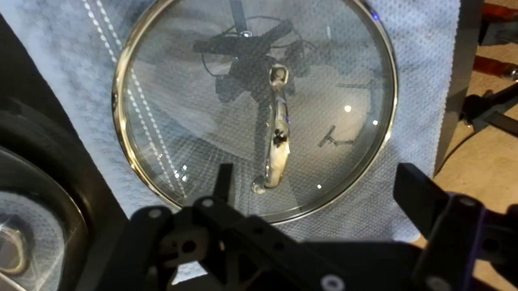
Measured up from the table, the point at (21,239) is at 0.03 metres.
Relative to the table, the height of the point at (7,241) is 0.03 metres.
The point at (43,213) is 0.02 metres above the table.
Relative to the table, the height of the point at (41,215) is 0.02 metres.
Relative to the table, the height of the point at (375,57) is 0.00 metres.
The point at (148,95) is 0.00 metres above the table.
